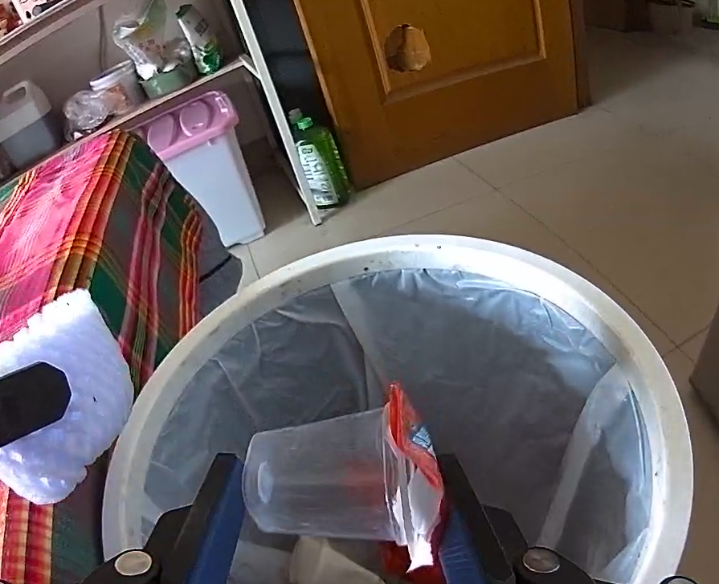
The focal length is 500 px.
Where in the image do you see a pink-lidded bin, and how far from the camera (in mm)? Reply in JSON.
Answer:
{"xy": [207, 167], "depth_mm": 1031}

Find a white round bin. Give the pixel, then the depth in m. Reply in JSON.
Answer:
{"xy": [675, 416], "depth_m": 0.153}

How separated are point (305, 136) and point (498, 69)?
21.95 inches

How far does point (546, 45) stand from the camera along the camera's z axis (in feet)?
3.938

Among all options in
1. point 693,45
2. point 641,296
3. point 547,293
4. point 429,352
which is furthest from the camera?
point 693,45

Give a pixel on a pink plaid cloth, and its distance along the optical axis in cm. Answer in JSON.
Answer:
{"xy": [55, 239], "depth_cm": 29.9}

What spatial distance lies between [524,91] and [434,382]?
1.228 m

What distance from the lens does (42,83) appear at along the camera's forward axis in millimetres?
1080

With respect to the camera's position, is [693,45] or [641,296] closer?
[641,296]

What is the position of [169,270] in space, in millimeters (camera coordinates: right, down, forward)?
(-172, -22, 430)

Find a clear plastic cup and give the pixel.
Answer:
[320, 480]

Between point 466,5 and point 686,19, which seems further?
point 686,19

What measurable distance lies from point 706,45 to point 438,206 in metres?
2.137

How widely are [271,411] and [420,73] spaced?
1071 millimetres

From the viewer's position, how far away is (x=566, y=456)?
9.03 inches

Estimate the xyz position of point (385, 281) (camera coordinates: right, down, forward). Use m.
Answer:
(0.014, -0.006, 0.270)

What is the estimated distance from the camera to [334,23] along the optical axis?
99.7 centimetres

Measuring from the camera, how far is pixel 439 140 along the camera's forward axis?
125.7 cm

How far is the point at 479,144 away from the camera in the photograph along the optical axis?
131.6 cm

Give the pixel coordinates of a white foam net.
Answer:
[55, 424]

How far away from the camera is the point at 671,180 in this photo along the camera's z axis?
41.94 inches

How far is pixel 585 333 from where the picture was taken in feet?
0.688
